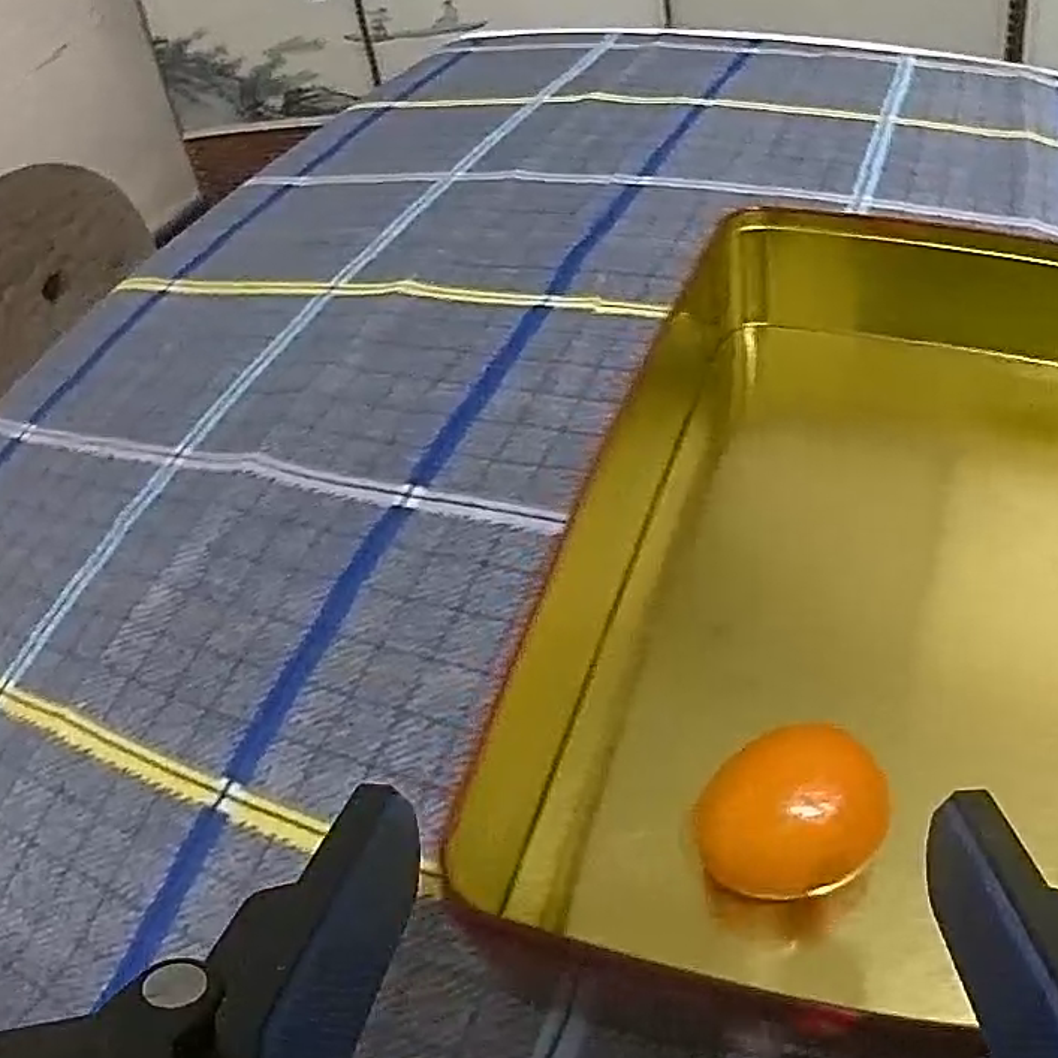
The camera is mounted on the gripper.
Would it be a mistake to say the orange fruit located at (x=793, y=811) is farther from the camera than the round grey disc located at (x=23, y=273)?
Yes.
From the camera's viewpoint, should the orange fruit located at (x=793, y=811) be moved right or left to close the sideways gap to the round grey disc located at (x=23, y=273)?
Left.
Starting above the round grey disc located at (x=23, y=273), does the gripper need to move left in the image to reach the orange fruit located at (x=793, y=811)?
No.
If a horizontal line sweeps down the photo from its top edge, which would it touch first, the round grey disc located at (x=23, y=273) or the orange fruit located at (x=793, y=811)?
The round grey disc.
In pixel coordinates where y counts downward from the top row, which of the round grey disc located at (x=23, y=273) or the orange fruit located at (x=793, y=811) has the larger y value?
The orange fruit.
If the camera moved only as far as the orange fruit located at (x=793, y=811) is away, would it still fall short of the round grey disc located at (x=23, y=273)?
Yes.
